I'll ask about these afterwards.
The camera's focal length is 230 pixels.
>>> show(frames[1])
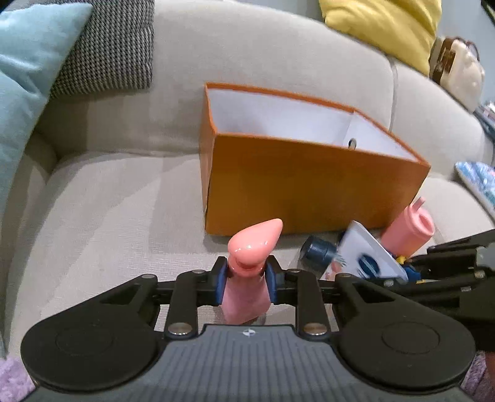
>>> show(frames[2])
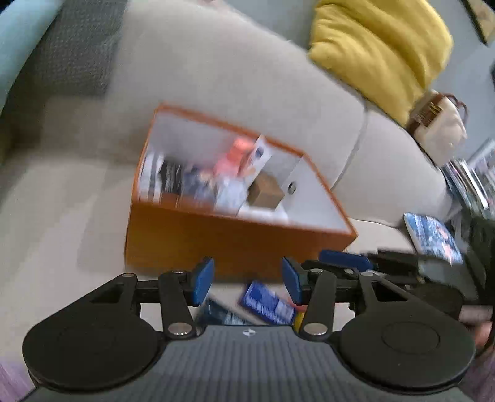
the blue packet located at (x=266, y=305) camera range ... 28.1 cm.
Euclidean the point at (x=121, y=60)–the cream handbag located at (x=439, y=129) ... 86.3 cm.
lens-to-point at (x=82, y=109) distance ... 26.6 cm.
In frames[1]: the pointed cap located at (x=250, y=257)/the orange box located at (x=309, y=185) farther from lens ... The orange box.
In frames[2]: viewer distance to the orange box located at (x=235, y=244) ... 24.5 cm.
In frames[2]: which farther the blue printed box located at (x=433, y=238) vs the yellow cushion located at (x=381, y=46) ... The blue printed box.
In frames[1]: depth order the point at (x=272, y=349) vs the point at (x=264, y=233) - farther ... The point at (x=264, y=233).
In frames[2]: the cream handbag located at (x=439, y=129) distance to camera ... 53.3 cm.
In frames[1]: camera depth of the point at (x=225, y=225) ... 23.4 cm.
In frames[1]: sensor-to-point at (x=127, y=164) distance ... 30.8 cm.
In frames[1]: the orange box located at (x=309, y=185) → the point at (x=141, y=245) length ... 18.3 cm.
